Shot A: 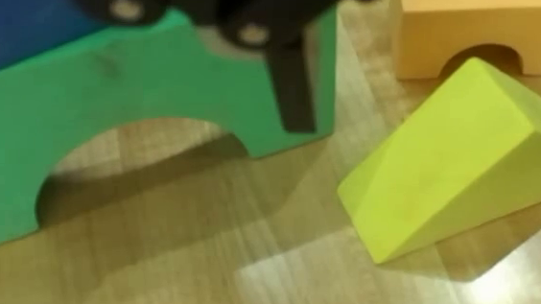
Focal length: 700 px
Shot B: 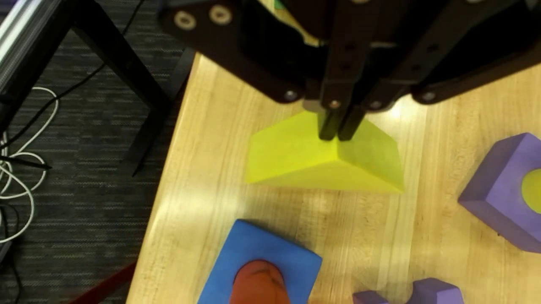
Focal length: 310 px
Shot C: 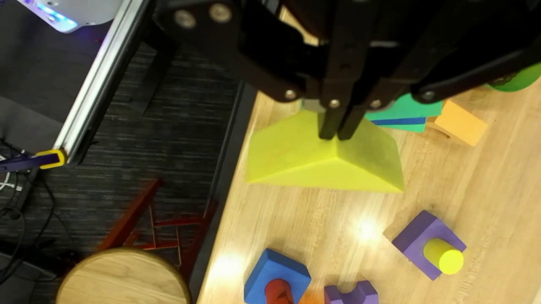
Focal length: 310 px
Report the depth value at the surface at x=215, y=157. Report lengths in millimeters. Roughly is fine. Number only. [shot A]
262
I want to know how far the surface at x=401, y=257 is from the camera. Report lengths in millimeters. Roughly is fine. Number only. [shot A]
231
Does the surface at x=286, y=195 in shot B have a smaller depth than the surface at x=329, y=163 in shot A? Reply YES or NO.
NO
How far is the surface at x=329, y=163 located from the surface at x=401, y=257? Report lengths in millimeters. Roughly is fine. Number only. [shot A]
47
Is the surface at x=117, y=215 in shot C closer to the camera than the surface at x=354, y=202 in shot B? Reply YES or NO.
NO
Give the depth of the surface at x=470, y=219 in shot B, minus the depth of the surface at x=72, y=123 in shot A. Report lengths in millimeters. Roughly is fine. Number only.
100
